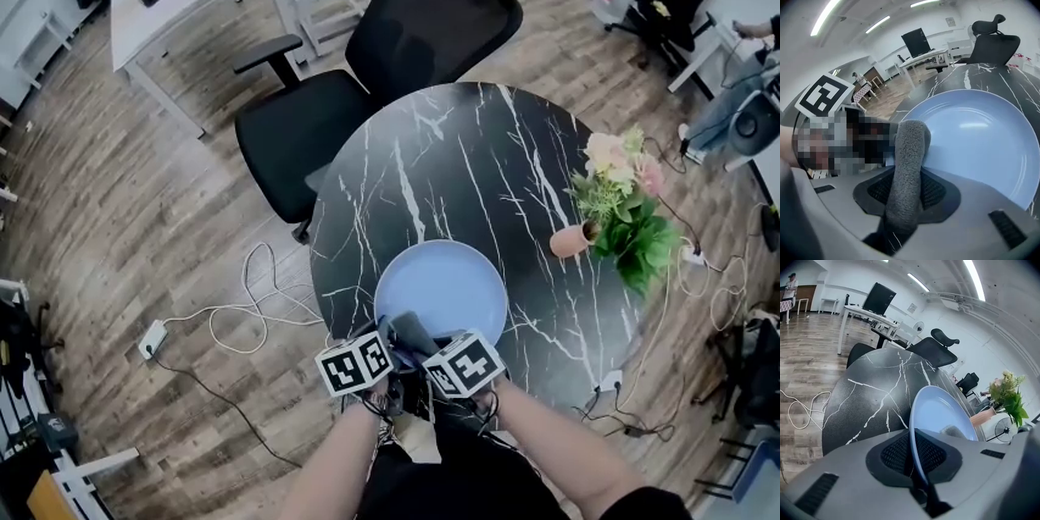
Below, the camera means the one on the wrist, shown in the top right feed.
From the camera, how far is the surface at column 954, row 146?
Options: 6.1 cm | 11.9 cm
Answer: 11.9 cm
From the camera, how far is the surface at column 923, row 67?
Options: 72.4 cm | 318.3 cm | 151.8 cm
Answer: 318.3 cm
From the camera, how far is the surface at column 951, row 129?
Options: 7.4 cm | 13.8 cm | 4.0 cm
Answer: 13.8 cm
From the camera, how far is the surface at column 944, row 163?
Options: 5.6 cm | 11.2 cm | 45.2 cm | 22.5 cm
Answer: 11.2 cm
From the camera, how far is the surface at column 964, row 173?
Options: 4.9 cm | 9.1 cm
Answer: 9.1 cm
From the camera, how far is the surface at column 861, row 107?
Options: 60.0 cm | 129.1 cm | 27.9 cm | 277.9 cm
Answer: 277.9 cm
